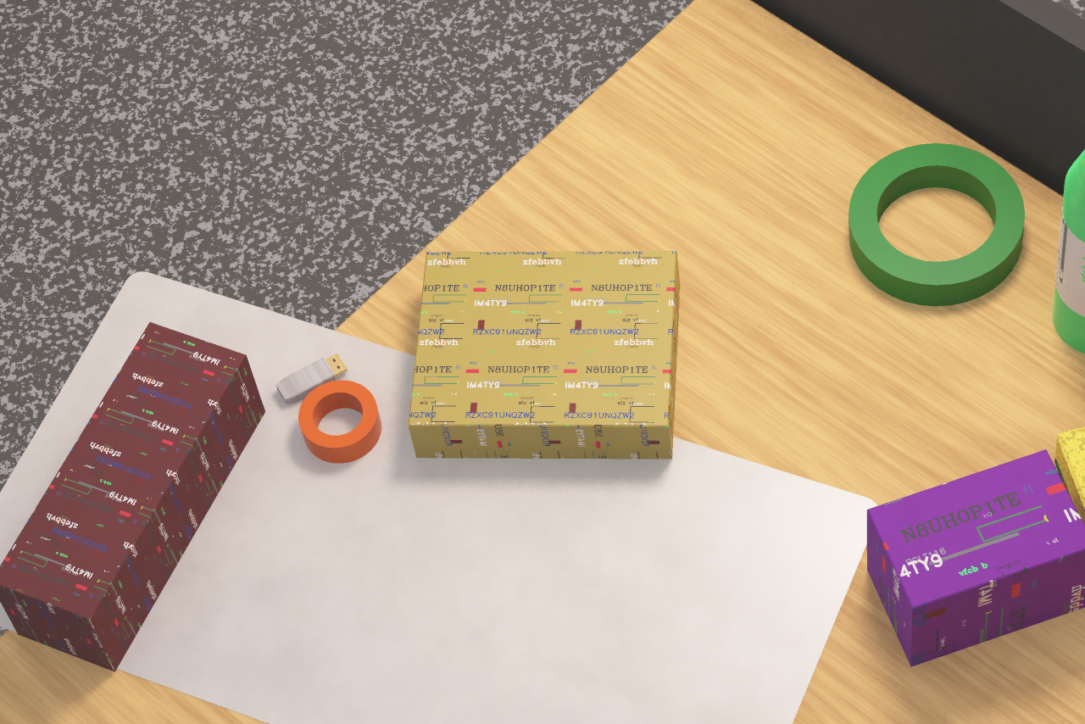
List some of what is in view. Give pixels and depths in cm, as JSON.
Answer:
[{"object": "box", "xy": [547, 355], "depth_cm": 176.9}, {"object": "plug", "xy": [310, 378], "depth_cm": 181.5}]

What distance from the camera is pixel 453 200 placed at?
2.763 metres

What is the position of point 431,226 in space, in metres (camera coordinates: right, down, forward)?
(-0.108, -0.131, 2.748)

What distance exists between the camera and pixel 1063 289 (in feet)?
5.726

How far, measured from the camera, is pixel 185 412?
5.704ft

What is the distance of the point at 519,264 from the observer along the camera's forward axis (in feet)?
5.937

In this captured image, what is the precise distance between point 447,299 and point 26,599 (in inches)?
12.84

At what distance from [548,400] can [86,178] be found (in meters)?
1.182

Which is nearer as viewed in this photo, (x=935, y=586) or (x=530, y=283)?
(x=935, y=586)

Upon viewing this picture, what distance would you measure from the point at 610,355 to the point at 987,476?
0.254 meters

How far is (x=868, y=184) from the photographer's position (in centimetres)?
183.7

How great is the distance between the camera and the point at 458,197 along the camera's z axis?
2764mm

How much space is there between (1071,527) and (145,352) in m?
0.576

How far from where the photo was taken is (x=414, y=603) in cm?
172.9

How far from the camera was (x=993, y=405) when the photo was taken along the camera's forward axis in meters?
1.765

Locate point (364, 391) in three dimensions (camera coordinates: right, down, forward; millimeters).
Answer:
(-113, 18, 1793)

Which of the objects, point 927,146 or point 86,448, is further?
point 927,146

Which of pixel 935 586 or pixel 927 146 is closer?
pixel 935 586
